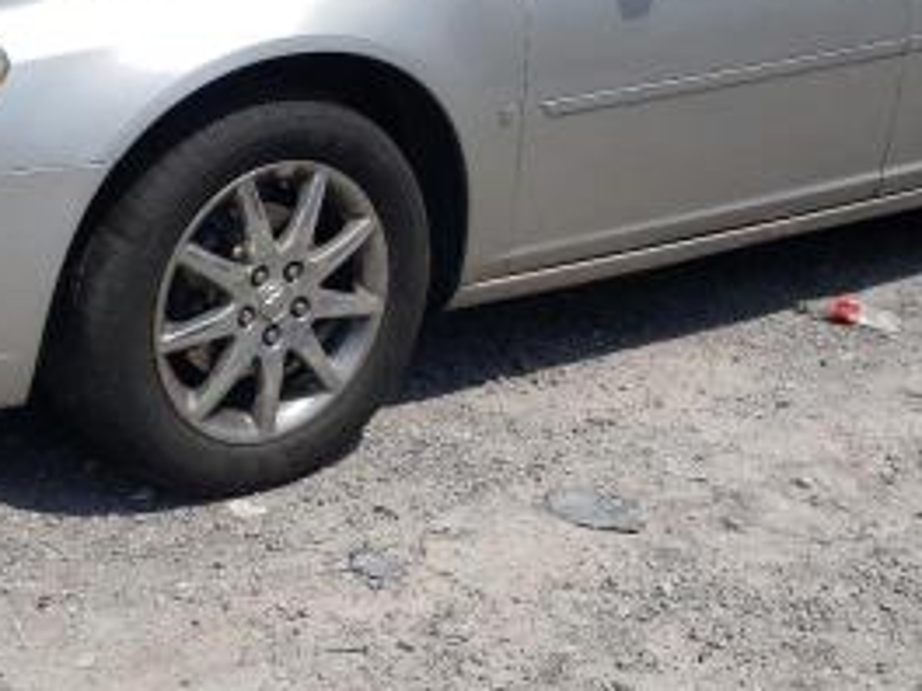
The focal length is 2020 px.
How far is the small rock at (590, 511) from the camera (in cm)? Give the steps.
Opposite edges: (548, 504), (641, 517)
Real size: about 17.9 cm
Size in the image = sqrt((641 - 548)^2 + (517 - 504)^2) = 94 px
Distance = focal length * real size / size in the image = 2020 * 17.9 / 94 = 384.7 cm
